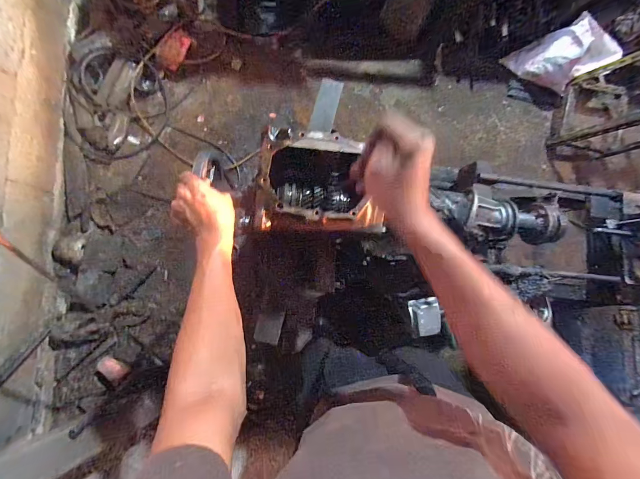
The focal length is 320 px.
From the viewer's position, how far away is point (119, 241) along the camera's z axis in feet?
4.055

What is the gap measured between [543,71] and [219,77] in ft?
4.932

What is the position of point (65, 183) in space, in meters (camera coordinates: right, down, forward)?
(-0.980, -0.218, 1.214)

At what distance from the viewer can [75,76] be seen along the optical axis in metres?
1.217

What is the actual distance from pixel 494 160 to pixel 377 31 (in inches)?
32.94

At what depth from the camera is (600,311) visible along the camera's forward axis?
3.802 ft

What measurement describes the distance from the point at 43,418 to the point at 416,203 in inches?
60.03

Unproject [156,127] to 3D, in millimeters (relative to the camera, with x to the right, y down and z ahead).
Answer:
(-672, -463, 1299)

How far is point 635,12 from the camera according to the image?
1.451 meters

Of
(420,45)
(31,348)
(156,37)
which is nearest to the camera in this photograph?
(31,348)

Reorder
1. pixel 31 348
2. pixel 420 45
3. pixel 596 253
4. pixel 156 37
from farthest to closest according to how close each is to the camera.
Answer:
pixel 420 45 → pixel 156 37 → pixel 31 348 → pixel 596 253

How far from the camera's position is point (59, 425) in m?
1.171

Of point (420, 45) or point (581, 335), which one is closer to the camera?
point (581, 335)

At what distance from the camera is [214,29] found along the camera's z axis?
1.376m

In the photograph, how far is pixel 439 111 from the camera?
152.5cm

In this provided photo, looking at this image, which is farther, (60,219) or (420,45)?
(420,45)

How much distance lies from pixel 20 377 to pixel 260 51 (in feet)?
5.089

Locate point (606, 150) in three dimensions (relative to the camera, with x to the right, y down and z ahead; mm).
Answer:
(1469, -458, 1616)

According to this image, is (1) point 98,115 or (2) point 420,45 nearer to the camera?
(1) point 98,115

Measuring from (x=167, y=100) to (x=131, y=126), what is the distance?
0.183 metres

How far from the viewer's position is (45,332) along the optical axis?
113.4 cm

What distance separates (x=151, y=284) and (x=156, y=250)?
0.137 m

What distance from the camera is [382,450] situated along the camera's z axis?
12.51 inches
